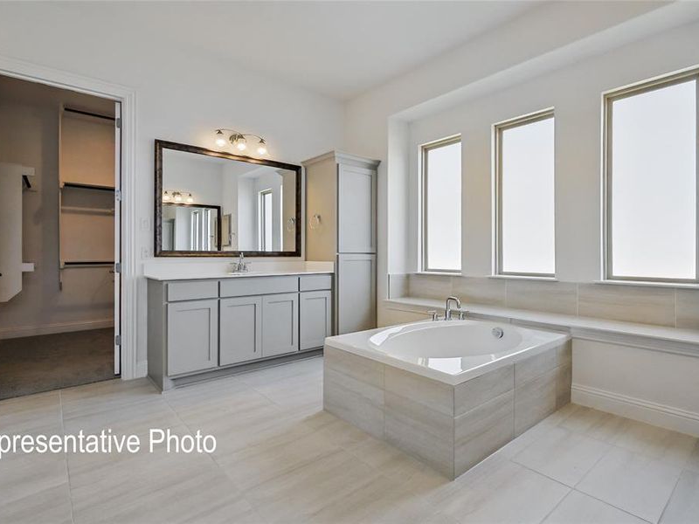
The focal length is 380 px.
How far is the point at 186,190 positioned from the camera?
11.5ft

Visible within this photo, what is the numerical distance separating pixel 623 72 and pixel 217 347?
3780 mm

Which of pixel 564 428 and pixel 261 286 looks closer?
pixel 564 428

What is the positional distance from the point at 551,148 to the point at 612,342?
1727mm

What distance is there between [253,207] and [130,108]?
1366mm

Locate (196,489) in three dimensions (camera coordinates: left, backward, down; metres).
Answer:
(0.68, -1.67, 1.01)

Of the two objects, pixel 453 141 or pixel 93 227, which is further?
pixel 93 227

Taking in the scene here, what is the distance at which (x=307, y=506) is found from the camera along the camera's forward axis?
1568mm

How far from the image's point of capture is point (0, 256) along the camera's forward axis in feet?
11.4

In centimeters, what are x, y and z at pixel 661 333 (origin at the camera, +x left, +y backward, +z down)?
(-196, -240, 45)

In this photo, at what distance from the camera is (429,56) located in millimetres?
3670

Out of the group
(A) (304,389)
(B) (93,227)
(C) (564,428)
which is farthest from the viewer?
(B) (93,227)

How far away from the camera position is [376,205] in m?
4.39

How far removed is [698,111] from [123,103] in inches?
168

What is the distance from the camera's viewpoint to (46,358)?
3606mm

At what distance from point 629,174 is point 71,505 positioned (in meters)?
3.89

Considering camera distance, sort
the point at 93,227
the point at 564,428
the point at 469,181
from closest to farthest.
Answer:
the point at 564,428 < the point at 469,181 < the point at 93,227

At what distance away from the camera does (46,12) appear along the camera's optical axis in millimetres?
2788

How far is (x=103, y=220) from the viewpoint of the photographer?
16.5 feet

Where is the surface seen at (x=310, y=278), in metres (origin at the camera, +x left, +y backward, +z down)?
(0.39, -3.80, 0.16)

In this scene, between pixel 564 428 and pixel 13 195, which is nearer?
pixel 564 428

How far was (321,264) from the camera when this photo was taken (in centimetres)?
413

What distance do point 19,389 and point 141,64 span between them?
2766mm
